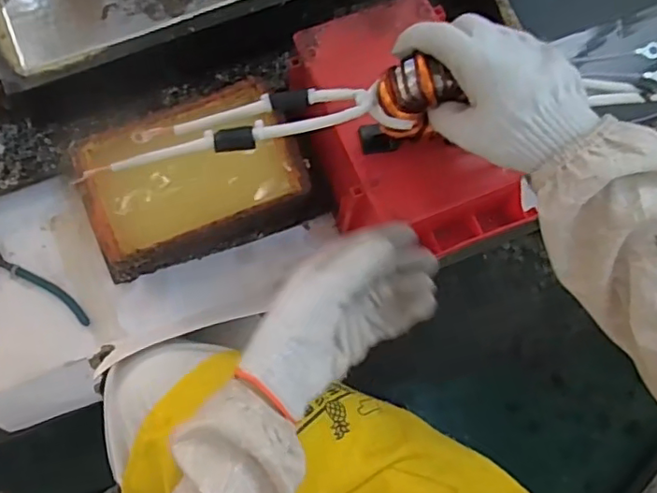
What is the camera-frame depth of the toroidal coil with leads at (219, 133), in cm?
44.7
